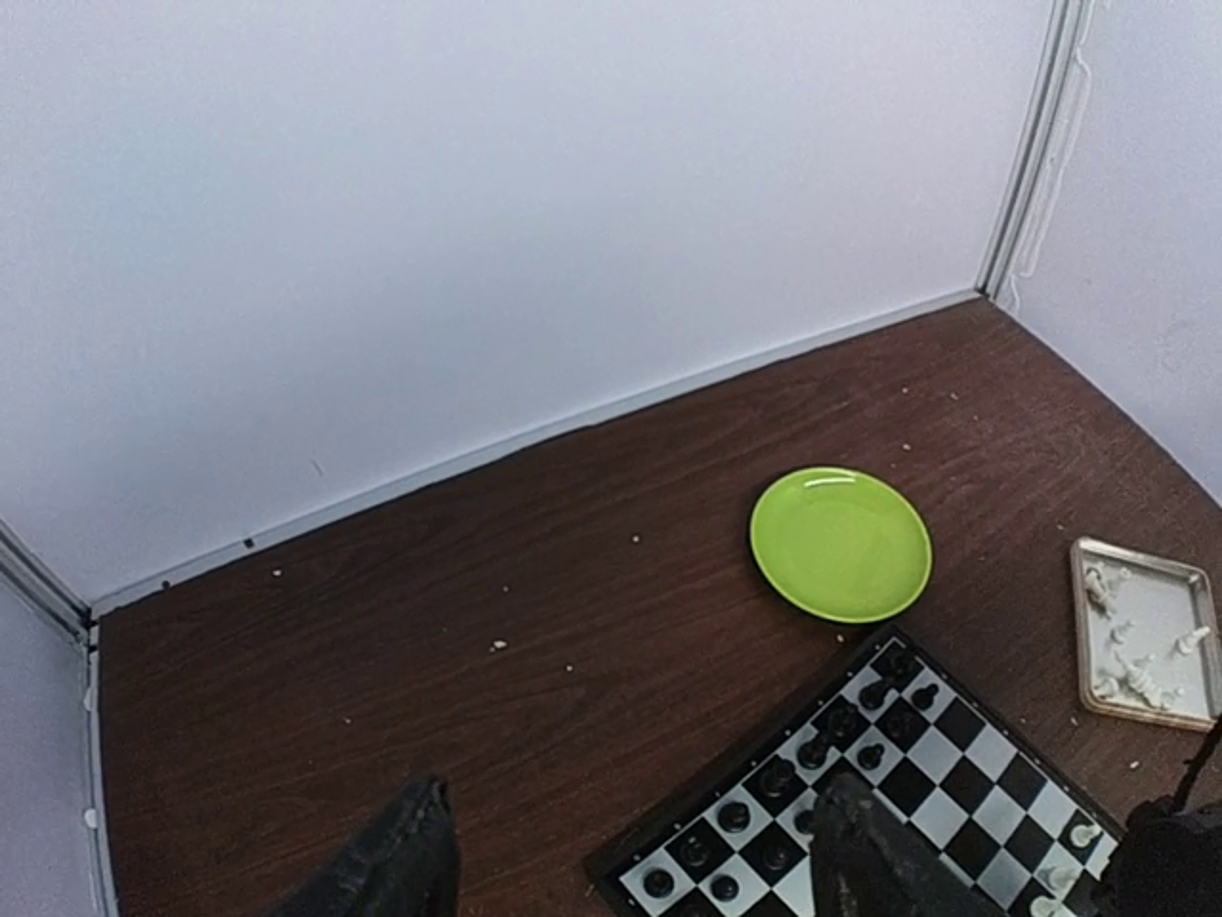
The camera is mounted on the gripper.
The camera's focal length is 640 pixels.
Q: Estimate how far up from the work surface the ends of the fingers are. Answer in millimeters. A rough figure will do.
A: The tips are 314 millimetres up.
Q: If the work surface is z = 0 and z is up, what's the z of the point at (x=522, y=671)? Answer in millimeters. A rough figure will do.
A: It's 0 millimetres up.
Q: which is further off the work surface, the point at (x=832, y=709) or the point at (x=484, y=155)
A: It's the point at (x=484, y=155).
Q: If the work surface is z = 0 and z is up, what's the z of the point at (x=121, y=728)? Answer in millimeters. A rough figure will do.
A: It's 0 millimetres up.
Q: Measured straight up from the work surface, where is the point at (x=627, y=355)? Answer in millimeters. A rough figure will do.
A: It's 38 millimetres up.
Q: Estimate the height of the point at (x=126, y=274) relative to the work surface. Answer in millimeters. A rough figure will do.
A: Its height is 262 millimetres.
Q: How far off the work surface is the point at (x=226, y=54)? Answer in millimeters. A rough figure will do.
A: Its height is 380 millimetres.
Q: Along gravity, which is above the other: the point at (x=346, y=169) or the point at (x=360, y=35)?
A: The point at (x=360, y=35) is higher.
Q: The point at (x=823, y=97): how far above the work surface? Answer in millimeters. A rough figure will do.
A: It's 270 millimetres up.
